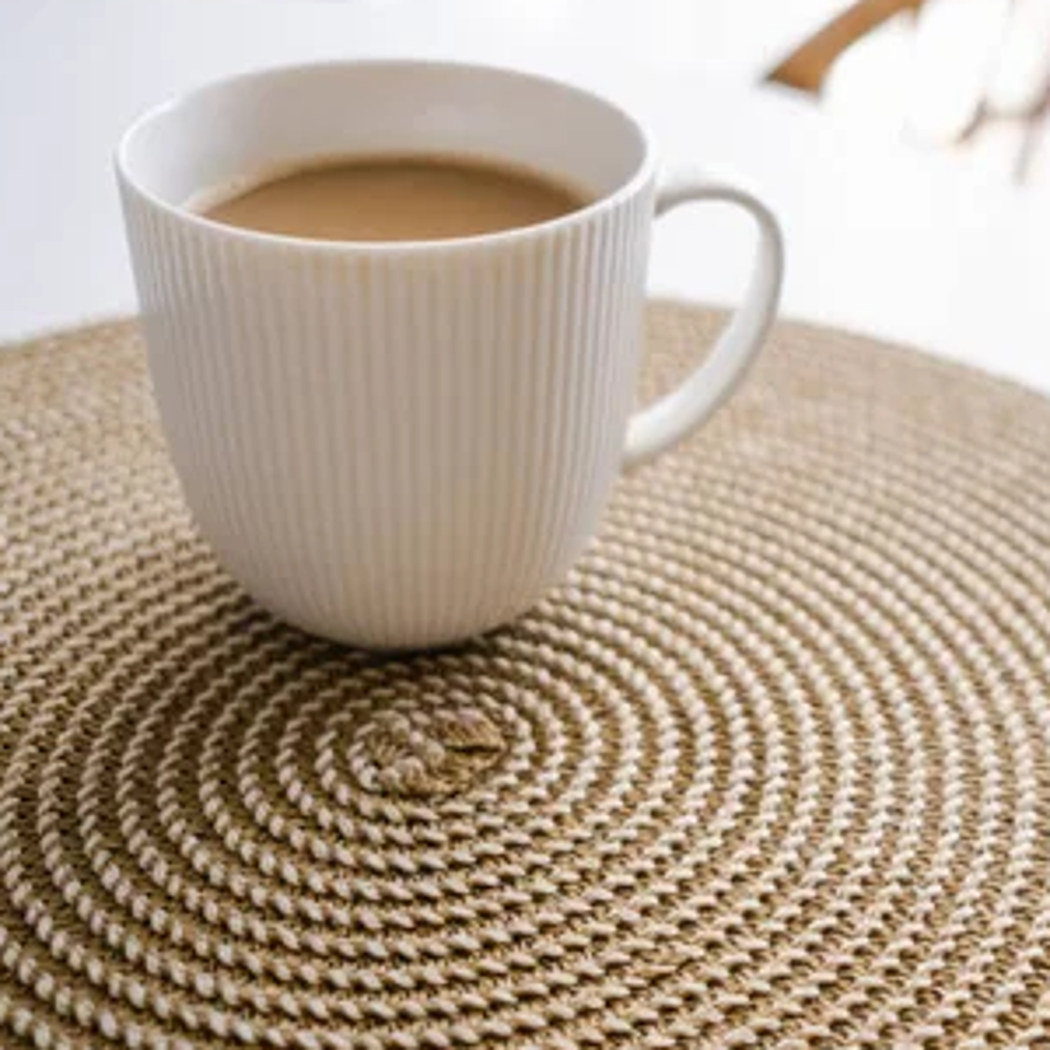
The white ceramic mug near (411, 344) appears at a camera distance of 46.8 cm.
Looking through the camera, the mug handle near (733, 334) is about 54.0 cm away.
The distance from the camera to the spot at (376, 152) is 52.7 cm.
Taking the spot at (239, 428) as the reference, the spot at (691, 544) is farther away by 8.3 cm.
